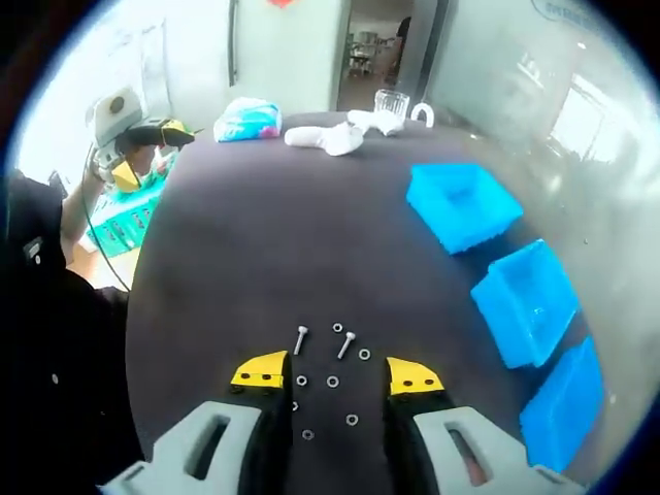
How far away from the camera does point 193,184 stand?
27.5 cm

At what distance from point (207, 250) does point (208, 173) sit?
0.165 m

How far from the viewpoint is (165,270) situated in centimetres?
18.8

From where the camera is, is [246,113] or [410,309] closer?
[410,309]

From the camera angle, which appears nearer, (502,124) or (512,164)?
(502,124)

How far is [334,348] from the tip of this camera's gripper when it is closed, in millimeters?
54

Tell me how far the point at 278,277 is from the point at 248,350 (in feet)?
0.248

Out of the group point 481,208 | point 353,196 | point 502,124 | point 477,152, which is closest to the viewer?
point 353,196

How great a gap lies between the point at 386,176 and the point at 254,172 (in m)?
0.205

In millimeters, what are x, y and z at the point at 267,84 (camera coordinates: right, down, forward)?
(-509, -1162, 1089)

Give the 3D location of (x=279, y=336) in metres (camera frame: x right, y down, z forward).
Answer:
(-0.053, 0.070, 0.172)

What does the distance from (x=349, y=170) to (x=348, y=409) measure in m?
0.310

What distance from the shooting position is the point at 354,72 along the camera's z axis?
48.04 inches

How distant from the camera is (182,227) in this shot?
0.225 m

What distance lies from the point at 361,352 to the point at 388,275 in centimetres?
8.4

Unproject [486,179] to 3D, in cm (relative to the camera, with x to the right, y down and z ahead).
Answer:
(24.3, -12.5, 29.5)

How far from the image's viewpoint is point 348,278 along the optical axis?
21.3cm

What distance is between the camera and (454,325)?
0.193 metres

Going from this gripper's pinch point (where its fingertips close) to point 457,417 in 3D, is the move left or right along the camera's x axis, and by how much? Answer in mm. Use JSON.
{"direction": "right", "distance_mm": 26}

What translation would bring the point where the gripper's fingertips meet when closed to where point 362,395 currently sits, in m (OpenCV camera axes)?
(0.005, 0.059, 0.022)

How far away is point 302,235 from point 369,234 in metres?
0.076

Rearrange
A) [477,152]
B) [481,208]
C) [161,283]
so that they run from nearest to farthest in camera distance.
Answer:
1. [161,283]
2. [481,208]
3. [477,152]

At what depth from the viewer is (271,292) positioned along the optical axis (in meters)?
0.194

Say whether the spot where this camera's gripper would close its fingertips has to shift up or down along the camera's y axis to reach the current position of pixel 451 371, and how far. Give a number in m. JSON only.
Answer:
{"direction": "down", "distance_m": 0.055}

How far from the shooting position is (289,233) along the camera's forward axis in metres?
0.237

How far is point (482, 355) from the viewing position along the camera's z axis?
17.5 centimetres
